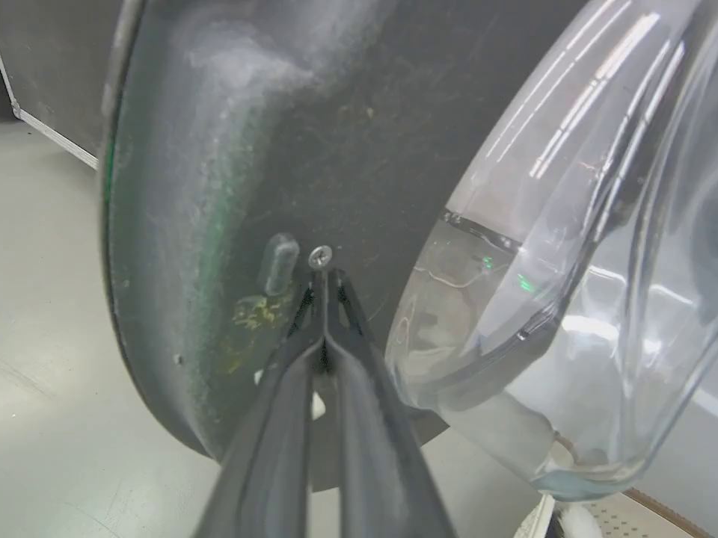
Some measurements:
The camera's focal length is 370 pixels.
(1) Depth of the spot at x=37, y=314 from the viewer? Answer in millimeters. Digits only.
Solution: 675
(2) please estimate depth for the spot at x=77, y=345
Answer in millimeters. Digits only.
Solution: 651
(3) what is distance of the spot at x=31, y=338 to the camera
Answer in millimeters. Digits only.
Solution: 646
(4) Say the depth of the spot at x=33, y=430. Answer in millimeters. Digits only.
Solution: 524
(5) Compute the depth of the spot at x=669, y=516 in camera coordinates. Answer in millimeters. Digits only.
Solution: 430
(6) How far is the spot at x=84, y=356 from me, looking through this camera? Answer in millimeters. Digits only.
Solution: 637
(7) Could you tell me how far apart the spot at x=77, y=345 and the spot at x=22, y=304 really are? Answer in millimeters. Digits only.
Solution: 167
